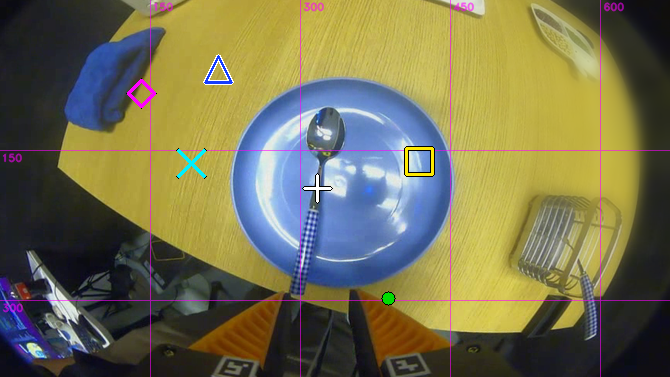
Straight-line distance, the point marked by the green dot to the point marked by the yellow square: 162mm.
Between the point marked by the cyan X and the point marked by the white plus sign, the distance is 156mm.
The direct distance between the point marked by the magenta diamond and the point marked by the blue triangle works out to 149mm.
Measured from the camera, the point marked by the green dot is 238mm away.
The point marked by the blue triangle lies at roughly 262mm from the camera.
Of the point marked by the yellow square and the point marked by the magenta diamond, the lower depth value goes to the point marked by the yellow square.
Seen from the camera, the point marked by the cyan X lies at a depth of 262mm.
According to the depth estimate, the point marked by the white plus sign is 234mm from the camera.
